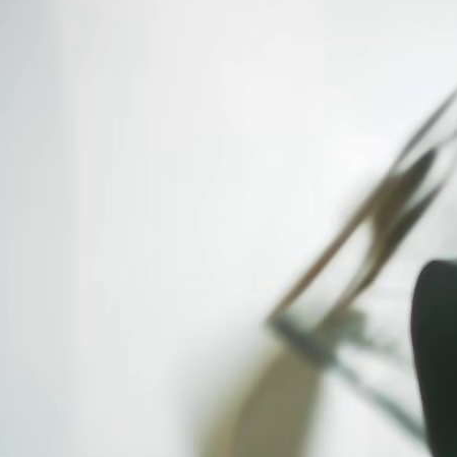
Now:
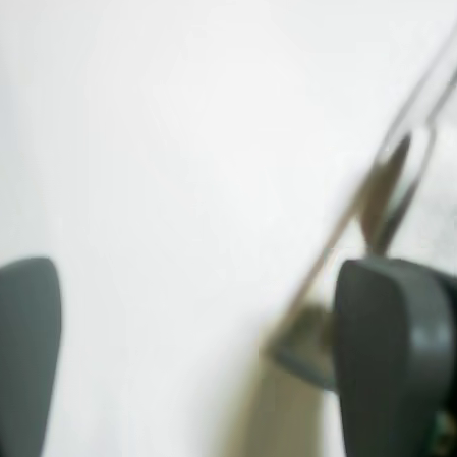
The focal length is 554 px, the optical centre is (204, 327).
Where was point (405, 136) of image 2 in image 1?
[428, 152]
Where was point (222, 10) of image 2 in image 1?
out of view
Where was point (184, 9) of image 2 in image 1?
out of view
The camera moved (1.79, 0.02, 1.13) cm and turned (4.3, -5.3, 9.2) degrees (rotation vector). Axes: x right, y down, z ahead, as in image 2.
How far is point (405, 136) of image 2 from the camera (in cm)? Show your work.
Match in image 1: (428, 152)
Lens distortion: small
Without the rotation = (428, 152) rotated by (-4.3, 5.3, -9.2) degrees = (455, 153)
Shift in x = 455 - 405 = 50 px
Pixels from centre = 455 - 204 = 251 px
Depth = (focal length * move right - pixels from centre * move ahead) / shift = (554 * 1.79 - 251 * 1.13) / 50 = (991.66 - 283.63) / 50 = 708.03 / 50 = 14.2 cm
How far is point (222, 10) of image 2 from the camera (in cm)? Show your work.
Match in image 1: out of view, so can't triangulate
Depth ~ 14.9 cm
